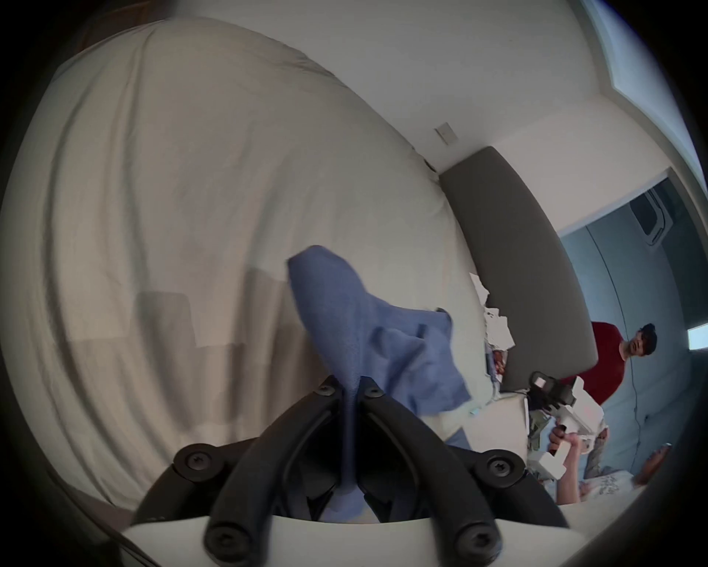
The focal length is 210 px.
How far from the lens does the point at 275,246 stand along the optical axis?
243 mm

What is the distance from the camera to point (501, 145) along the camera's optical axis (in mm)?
1025

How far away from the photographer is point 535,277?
2.421 feet

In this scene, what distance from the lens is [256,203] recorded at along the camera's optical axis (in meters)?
0.242

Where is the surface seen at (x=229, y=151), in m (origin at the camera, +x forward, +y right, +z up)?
(0.233, -0.183, 0.197)

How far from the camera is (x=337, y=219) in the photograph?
346 mm

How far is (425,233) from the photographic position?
0.629 meters

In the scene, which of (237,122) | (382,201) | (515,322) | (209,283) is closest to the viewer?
(209,283)

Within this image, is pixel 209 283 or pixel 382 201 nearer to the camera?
pixel 209 283

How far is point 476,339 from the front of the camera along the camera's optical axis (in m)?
0.645

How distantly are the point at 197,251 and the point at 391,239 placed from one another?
1.222 feet

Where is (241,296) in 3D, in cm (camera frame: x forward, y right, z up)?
(19.4, -11.5, -1.2)

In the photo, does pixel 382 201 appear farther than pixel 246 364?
Yes

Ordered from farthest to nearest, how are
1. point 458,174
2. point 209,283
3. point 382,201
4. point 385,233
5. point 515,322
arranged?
point 458,174
point 515,322
point 382,201
point 385,233
point 209,283

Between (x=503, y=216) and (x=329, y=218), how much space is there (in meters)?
1.074

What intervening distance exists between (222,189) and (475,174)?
1.451m

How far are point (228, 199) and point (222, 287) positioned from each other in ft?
0.374

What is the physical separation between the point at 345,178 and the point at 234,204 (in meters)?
0.272

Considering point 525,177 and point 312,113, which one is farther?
point 525,177

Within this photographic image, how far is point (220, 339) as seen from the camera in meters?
0.165

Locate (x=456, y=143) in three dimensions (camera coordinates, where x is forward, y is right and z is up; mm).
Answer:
(1138, 713, 989)

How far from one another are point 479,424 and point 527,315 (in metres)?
0.552

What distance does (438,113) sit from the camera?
37.76 inches
